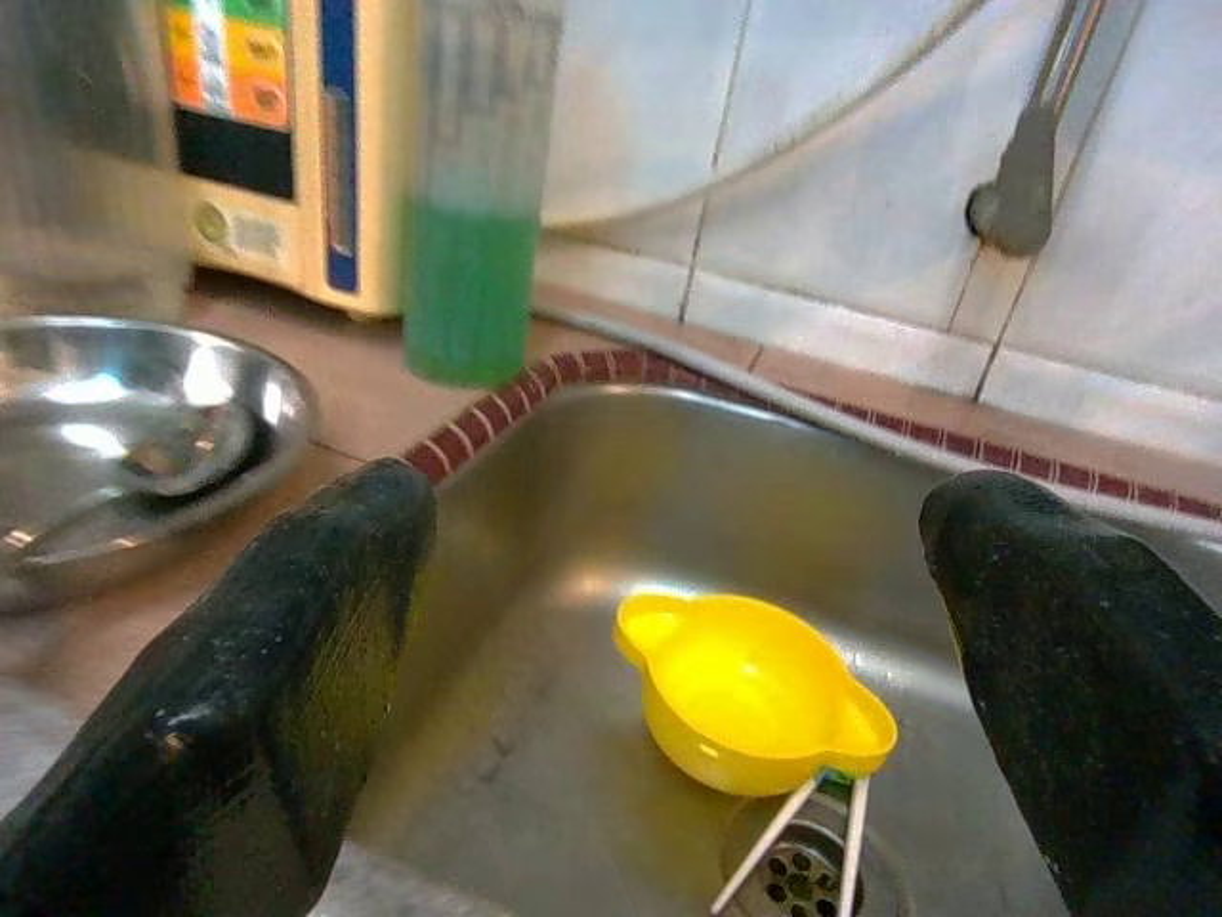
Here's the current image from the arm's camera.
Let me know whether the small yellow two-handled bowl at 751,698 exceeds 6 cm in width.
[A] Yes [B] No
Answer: A
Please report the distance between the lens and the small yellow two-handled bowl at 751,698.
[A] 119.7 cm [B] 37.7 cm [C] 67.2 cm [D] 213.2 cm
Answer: B
